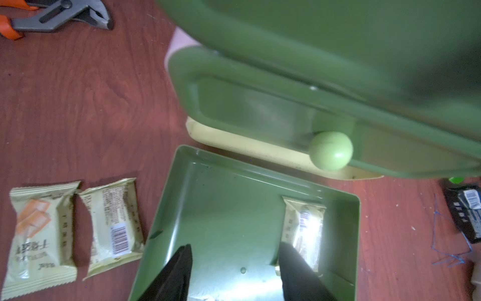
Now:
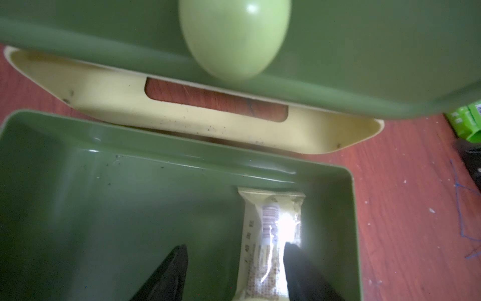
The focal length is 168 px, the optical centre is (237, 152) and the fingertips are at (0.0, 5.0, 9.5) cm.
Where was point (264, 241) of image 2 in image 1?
[299, 233]
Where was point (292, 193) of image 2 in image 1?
[318, 204]
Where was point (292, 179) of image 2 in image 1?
[319, 195]
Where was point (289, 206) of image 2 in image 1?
[316, 213]
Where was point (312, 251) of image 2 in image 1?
[327, 243]
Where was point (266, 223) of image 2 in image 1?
[301, 222]
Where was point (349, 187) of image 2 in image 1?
[357, 207]
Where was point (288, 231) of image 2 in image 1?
[314, 229]
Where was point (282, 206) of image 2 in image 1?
[312, 213]
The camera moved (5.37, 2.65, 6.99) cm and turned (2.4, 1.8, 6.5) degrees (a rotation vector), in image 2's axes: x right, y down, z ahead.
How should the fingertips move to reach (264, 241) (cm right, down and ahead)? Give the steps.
Match in image 1: (299, 233)
Lens distortion: small
Corrected for the turn = (299, 233) rotated by (-2.4, -1.8, -6.5) degrees = (303, 233)
Shift in x = 303 − 264 = 39 px
Pixels from centre = 303 − 237 = 66 px
Depth = (focal length × move right − pixels from centre × move ahead) / shift = (168 × 5.37 − 66 × 6.99) / 39 = (902.16 − 461.34) / 39 = 440.82 / 39 = 11.3 cm
Right of the camera ≈ 1.8 cm
Down from the camera ≈ 5.6 cm
Offset = (right, down, depth) − fingertips = (1.8, 5.6, 11.3) − (0.0, 5.0, 9.5) = (1.8, 0.6, 1.8) cm
Between the fingers? maybe
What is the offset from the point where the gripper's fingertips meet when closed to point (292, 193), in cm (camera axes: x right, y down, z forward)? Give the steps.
Match in image 1: (318, 204)
Lens distortion: small
Corrected for the turn = (318, 204) rotated by (-2.4, -1.8, -6.5) degrees = (318, 202)
Shift in x = 318 − 292 = 26 px
Pixels from centre = 318 − 237 = 81 px
Depth = (focal length × move right − pixels from centre × move ahead) / shift = (168 × 5.37 − 81 × 6.99) / 26 = (902.16 − 566.19) / 26 = 335.97 / 26 = 12.9 cm
Right of the camera ≈ 4.2 cm
Down from the camera ≈ 2.9 cm
Offset = (right, down, depth) − fingertips = (4.2, 2.9, 12.9) − (0.0, 5.0, 9.5) = (4.2, -2.1, 3.4) cm
Between the fingers? no
